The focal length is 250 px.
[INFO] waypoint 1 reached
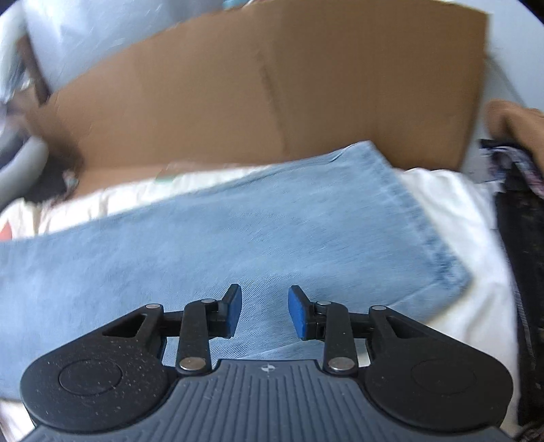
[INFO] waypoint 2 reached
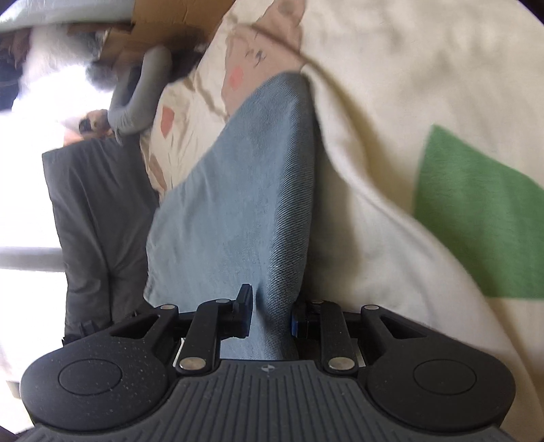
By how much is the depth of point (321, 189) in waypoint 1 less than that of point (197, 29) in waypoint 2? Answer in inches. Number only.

9.6

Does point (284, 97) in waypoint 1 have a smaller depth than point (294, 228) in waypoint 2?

No.

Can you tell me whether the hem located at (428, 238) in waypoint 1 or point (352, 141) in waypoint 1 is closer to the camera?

hem located at (428, 238) in waypoint 1

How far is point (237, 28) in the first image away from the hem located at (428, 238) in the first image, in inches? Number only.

10.8

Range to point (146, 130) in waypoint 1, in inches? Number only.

14.4

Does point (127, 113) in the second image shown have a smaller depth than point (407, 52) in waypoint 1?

No.

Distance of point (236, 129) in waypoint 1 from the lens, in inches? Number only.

12.2

